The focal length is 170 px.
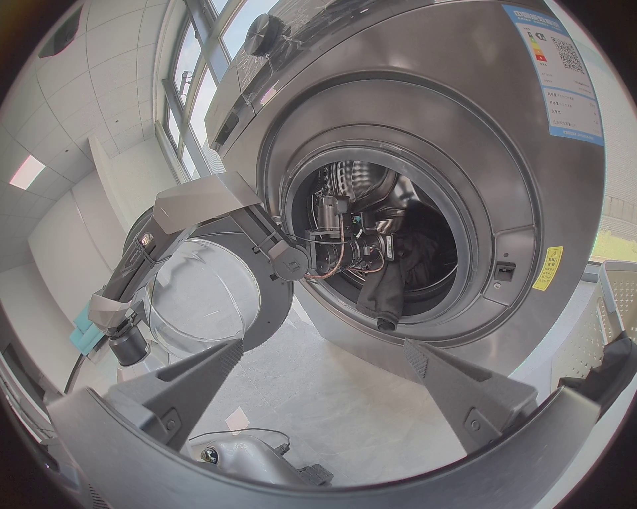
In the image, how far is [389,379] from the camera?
1.471ft

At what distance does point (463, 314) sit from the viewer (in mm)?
190

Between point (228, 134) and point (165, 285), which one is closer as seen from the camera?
point (228, 134)

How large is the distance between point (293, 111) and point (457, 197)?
0.681 feet

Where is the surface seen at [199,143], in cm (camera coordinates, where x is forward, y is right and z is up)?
(182.3, -164.8, 151.8)

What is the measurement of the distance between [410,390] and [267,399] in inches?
19.81

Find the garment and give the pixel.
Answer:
(385, 291)

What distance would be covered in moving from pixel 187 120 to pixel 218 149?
2.705 metres

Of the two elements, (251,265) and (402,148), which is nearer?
(402,148)

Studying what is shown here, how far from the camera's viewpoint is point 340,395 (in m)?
0.464

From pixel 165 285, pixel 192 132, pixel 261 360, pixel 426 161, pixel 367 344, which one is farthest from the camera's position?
pixel 192 132

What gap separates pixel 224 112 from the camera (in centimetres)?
22.7

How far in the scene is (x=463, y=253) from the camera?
153 millimetres

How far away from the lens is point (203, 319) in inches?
14.86

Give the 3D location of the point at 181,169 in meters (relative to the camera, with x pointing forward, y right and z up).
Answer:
(2.528, -2.615, 1.609)

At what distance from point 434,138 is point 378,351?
472 mm

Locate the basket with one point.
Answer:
(617, 291)

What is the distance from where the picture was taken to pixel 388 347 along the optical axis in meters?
0.365

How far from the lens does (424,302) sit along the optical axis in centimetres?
27.3
